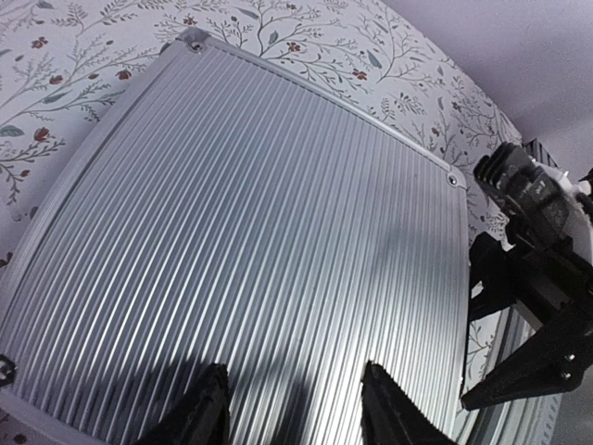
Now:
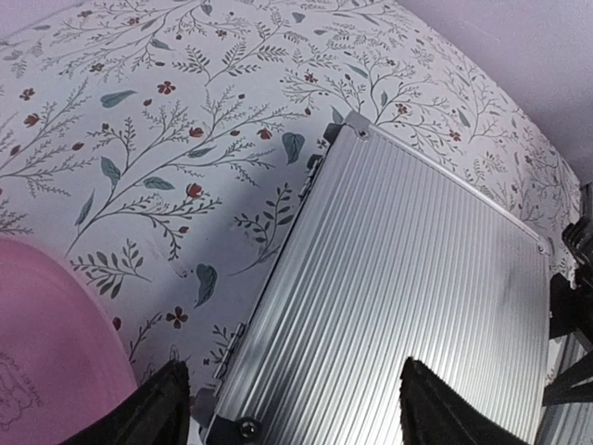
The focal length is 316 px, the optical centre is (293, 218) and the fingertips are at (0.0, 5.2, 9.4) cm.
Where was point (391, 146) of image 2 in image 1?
[233, 59]
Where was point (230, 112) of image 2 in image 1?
[93, 58]
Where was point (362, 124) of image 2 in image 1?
[199, 37]
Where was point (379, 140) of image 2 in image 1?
[217, 52]
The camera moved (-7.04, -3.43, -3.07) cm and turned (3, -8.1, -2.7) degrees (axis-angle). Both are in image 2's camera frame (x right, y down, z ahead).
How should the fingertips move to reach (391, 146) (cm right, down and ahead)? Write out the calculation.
In image 1: (233, 59)
Lens distortion: too large to triangulate
Estimated depth ≈ 19.5 cm
Right of the camera ≈ 6.3 cm
Down from the camera ≈ -4.6 cm
Offset = (right, down, depth) - fingertips = (6.3, -4.6, 19.5) - (0.0, 5.2, 9.4) = (6.3, -9.8, 10.1) cm
Is that point where the fingertips would close? no
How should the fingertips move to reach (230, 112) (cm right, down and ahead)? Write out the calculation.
In image 1: (93, 58)
Lens distortion: too large to triangulate
Estimated depth ≈ 25.2 cm
Right of the camera ≈ -5.3 cm
Down from the camera ≈ -8.9 cm
Offset = (right, down, depth) - fingertips = (-5.3, -8.9, 25.2) - (0.0, 5.2, 9.4) = (-5.3, -14.1, 15.8) cm
Is that point where the fingertips would close? no
